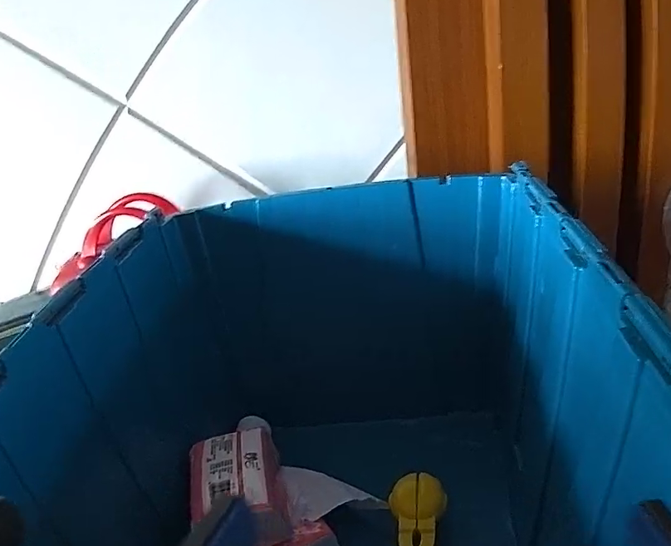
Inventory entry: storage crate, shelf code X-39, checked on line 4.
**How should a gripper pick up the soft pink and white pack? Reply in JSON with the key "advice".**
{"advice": "Grip it gently around its body, avoiding the loose white sheet, and lift slowly so the wrapper does not tear."}

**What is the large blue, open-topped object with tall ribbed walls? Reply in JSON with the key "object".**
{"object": "plastic crate"}

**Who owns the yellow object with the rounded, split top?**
The photo can't show who owns it.

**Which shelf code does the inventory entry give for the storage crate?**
Shelf code X-39

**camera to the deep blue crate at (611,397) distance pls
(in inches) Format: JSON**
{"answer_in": 8.8}

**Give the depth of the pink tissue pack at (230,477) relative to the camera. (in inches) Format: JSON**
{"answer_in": 16.2}

